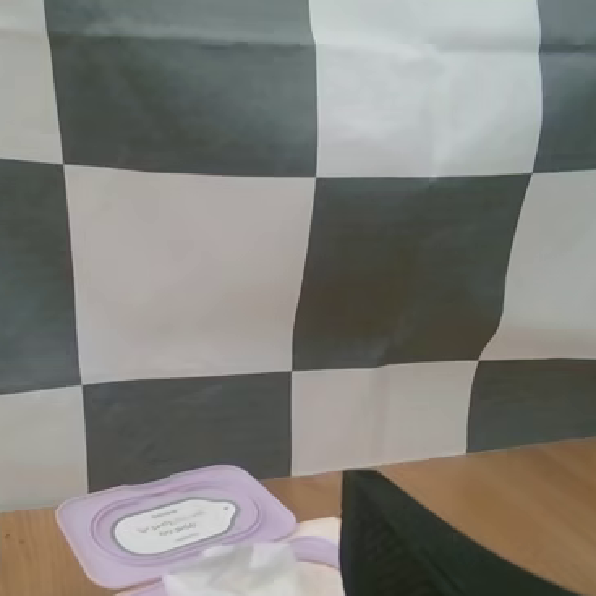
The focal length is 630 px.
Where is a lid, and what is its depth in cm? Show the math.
Pixel: (130, 535)
Edge pixels: (73, 549), (275, 498)
Size in pixels = sqrt((275 - 73)^2 + (549 - 498)^2) = 208 px
Real size ≈ 10.7 cm
Distance from the camera = focal length * real size / size in pixels = 630 * 10.7 / 208 = 32.4 cm
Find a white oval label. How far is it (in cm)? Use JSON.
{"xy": [169, 527], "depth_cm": 30.7}
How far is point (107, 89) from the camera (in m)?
0.365
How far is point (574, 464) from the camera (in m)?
0.525
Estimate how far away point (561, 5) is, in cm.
41.6
